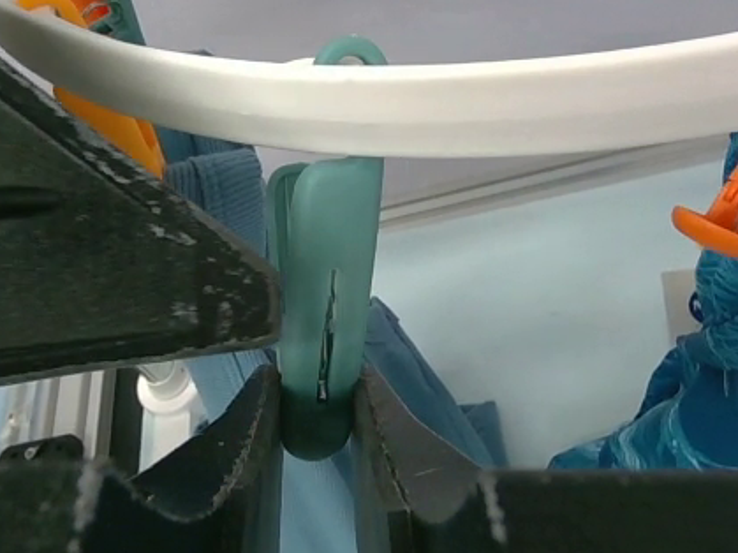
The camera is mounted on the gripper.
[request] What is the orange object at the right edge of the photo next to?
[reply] Blue patterned fabric
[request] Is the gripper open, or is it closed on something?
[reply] Closed on an object
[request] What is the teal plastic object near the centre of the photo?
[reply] It is a clothes peg.
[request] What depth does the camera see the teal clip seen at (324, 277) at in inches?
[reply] 4.8 inches.
